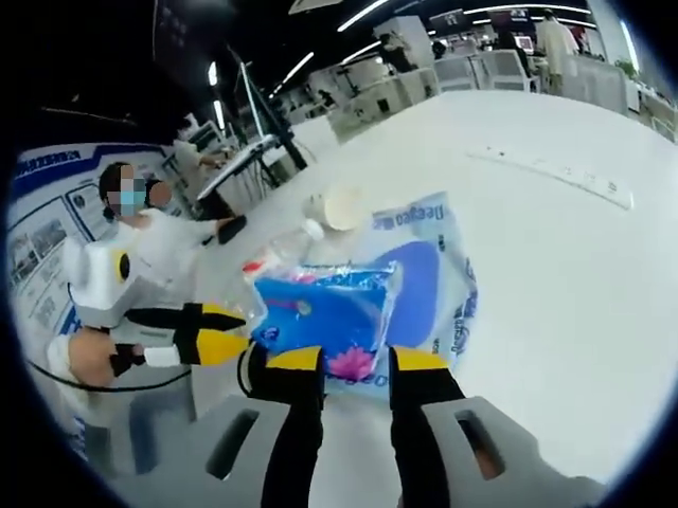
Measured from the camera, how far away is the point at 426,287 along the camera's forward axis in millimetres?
184

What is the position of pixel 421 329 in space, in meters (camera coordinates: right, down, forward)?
(0.054, 0.063, 0.160)

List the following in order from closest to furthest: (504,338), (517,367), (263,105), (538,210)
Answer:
(517,367) → (504,338) → (538,210) → (263,105)

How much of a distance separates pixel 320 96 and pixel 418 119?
4459 millimetres

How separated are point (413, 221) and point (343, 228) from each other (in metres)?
0.10

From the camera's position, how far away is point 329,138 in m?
1.94

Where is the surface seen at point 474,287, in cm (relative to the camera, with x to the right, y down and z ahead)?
(10.1, 3.2, 16.2)

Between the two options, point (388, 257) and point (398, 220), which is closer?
point (388, 257)

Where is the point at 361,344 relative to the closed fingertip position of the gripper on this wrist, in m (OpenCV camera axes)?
(-0.004, 0.014, 0.023)

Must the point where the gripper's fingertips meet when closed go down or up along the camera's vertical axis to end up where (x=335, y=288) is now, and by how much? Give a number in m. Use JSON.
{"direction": "up", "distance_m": 0.023}

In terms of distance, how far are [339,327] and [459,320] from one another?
9.4cm

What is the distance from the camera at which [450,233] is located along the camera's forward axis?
0.21 m

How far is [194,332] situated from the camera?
0.493ft

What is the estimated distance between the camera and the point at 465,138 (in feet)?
1.21

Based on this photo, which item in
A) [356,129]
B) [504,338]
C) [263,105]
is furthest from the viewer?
[356,129]

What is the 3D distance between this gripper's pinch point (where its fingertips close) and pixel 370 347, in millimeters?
23

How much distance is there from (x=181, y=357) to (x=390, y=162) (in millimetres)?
446

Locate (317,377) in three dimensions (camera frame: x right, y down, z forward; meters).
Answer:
(-0.012, 0.047, 0.072)

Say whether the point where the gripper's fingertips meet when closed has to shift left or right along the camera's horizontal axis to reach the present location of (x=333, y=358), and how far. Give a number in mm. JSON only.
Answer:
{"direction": "left", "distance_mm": 24}

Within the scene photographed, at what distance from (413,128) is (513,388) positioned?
59.4 cm

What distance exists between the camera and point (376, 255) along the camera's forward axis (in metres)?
0.24

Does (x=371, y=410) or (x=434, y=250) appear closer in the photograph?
(x=371, y=410)

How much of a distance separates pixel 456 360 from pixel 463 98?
84.7 centimetres

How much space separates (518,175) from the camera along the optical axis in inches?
9.26

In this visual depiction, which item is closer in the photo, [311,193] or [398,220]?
[398,220]

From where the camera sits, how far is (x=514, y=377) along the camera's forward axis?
0.10 metres

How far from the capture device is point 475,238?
8.10 inches
